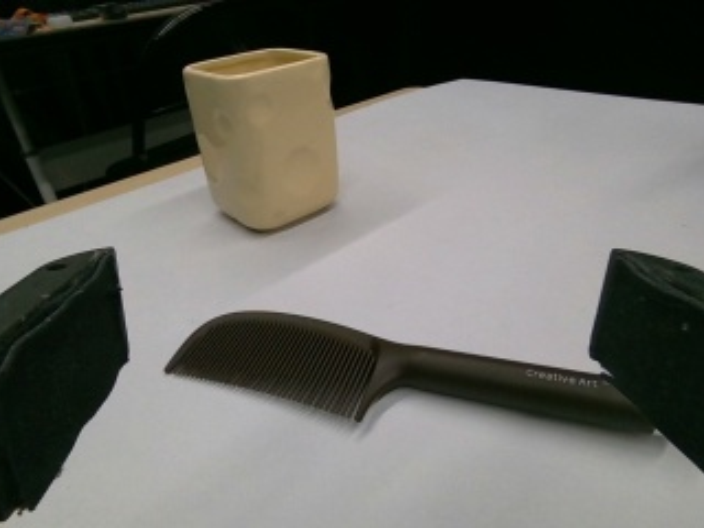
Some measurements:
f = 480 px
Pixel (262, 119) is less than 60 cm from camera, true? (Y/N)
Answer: Y.
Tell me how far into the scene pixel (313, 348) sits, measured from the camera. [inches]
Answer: 9.0 in.
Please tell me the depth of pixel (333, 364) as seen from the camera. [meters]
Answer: 0.219 m.
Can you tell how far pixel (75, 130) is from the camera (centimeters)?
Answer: 157.0 cm.
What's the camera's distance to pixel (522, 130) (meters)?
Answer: 0.497 m.
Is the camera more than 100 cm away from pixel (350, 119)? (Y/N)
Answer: N.
